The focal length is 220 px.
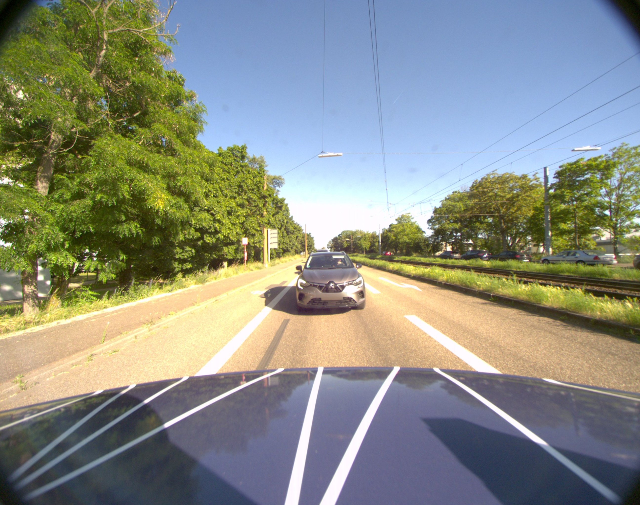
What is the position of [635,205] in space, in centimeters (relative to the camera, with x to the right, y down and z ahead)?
(3141, -497, 2247)

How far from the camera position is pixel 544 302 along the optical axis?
5.19 meters

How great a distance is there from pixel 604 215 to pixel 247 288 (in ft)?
131

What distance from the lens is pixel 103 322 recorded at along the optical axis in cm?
579

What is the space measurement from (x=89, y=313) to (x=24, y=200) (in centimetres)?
321

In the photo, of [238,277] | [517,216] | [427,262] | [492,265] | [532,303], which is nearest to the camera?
[532,303]

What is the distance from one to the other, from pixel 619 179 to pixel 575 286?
92.1 feet

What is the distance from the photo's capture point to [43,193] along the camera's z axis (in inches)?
250

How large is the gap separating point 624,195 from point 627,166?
4714mm

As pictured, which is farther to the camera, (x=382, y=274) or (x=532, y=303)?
(x=382, y=274)

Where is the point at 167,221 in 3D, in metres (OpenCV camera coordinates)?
(-4.70, -1.03, 6.88)

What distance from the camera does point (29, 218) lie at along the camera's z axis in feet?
17.7

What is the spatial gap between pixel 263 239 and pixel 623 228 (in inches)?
1524

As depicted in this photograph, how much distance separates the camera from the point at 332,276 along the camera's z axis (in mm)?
5776

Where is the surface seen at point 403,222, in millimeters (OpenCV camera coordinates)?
(24704, -9906, 67338)

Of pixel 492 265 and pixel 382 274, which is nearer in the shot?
pixel 382 274

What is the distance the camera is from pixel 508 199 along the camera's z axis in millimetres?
30268

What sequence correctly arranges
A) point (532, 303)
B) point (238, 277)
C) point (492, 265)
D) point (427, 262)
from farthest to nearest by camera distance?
point (427, 262)
point (492, 265)
point (238, 277)
point (532, 303)

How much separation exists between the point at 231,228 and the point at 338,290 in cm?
984

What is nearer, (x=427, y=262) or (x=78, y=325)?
(x=78, y=325)

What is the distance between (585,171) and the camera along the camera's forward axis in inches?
889

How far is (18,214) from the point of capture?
16.5ft

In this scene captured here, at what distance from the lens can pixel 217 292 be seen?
986cm
